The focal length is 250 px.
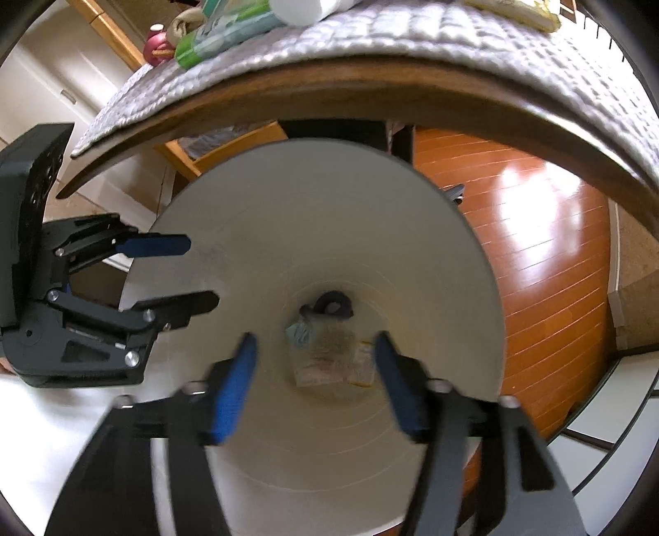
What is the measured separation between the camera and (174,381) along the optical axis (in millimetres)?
169

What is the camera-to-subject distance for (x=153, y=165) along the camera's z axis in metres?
1.324

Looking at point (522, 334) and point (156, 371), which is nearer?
point (156, 371)

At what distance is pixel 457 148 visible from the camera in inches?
37.65

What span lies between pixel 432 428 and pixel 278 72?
123 millimetres

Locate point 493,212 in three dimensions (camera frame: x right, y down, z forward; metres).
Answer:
(0.709, -0.268, 0.840)

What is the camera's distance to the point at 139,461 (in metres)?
0.051

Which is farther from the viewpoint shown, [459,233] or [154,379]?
[154,379]

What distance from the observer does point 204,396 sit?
7.7 cm

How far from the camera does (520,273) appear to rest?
0.756 m

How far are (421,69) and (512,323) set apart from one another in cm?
98.7

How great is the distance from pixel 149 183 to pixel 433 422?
5.687ft

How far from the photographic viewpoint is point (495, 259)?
802mm

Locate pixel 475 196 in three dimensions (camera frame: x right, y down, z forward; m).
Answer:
(0.649, -0.338, 0.879)

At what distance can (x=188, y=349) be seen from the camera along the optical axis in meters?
0.183

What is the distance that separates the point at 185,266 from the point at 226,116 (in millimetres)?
139

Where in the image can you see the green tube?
(222, 35)

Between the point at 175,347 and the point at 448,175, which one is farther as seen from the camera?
the point at 448,175
